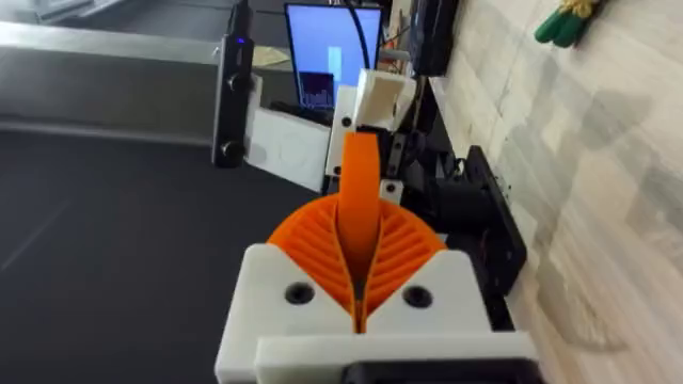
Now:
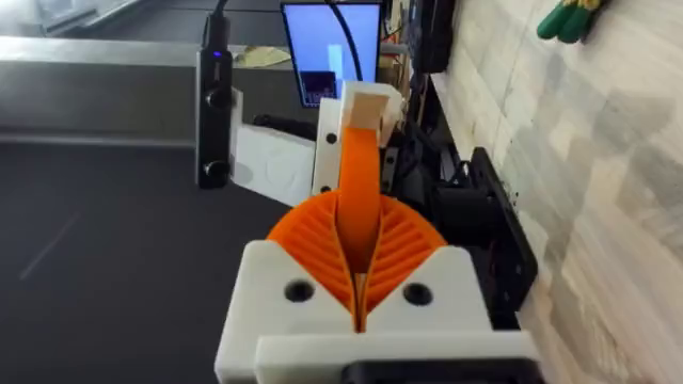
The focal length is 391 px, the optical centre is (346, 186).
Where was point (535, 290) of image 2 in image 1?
[523, 274]
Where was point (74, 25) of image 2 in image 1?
[69, 14]
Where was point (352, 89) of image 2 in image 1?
[372, 74]
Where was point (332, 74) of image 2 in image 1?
[330, 76]
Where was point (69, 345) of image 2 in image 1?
[51, 336]
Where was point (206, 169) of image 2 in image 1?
[223, 149]
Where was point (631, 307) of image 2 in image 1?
[609, 280]
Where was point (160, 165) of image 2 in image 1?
[152, 160]
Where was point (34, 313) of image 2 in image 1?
[16, 302]
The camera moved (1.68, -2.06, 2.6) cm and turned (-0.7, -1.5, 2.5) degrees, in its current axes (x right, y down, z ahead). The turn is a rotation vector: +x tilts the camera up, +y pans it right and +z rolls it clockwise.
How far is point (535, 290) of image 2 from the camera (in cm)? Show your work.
Same point in image 1: (523, 274)
Lens distortion: small
Corrected for the turn = (523, 274) rotated by (0.7, 1.5, -2.5) degrees = (539, 262)
Parallax in y = 262 − 290 = -28 px
Pixels from centre = 262 − 186 = 76 px
Depth = (focal length × move down − pixels from centre × move ahead) ÷ parallax = (391 × (-2.06) − 76 × 2.6) ÷ (-28) = (-805.46 − 197.6) ÷ (-28) = -1003.06 ÷ (-28) = 35.8 cm
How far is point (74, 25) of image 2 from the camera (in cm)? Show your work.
Same point in image 1: (69, 14)
Lens distortion: small
Corrected for the turn = (69, 14) rotated by (0.7, 1.5, -2.5) degrees = (76, 23)
Parallax in x = 76 − 74 = 2 px, too small to triangulate
Depth by eye ≈ 478.2 cm
